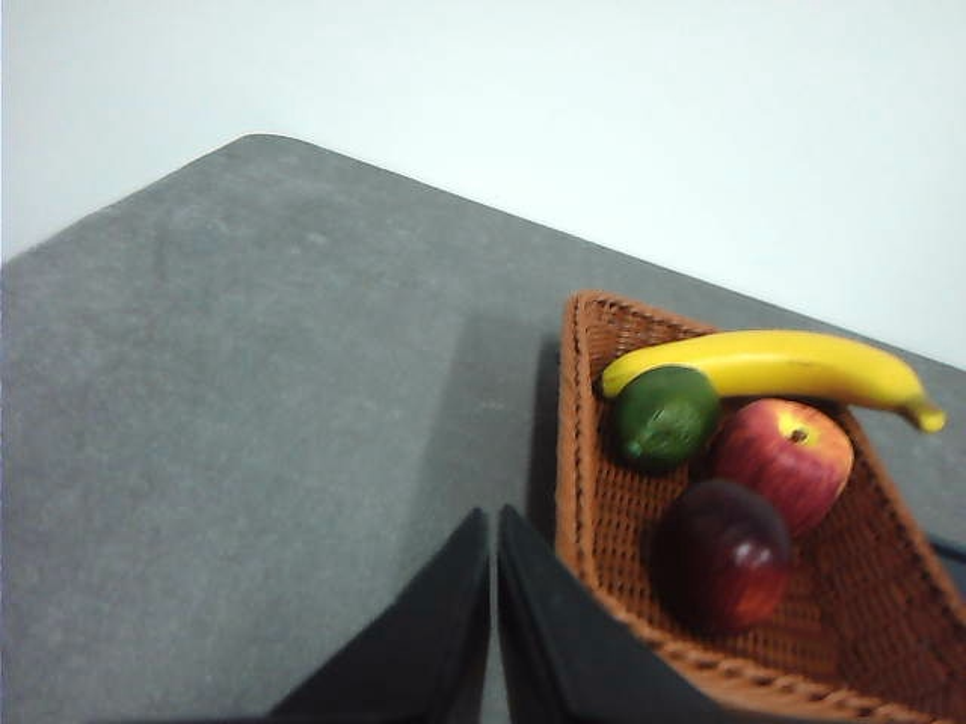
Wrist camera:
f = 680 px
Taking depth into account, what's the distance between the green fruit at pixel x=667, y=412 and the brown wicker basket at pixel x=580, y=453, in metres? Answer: 0.087 m
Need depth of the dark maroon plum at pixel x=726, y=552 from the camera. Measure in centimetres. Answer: 29.5 cm
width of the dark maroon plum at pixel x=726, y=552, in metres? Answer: 0.069 m
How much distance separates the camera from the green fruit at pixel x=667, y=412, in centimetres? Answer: 38.1 cm
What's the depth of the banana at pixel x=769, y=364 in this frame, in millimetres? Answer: 440 mm
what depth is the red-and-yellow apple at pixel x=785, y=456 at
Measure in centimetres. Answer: 35.3 cm
